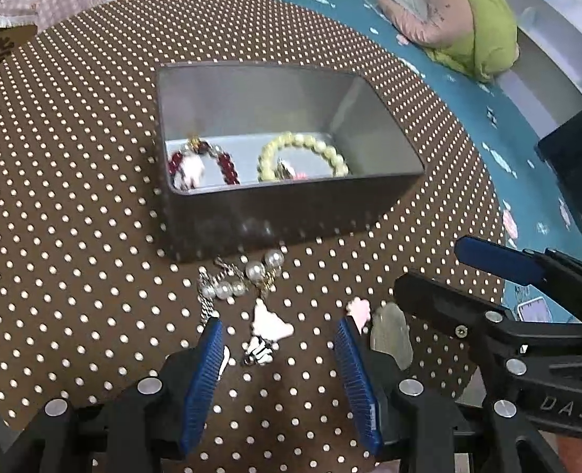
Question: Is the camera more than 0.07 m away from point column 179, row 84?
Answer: Yes.

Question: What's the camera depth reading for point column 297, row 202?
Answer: About 0.158 m.

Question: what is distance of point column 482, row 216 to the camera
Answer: About 0.287 m.

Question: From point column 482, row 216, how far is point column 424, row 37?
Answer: About 1.300 m.

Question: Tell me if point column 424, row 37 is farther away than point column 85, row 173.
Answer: Yes.

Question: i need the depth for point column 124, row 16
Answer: About 0.288 m.

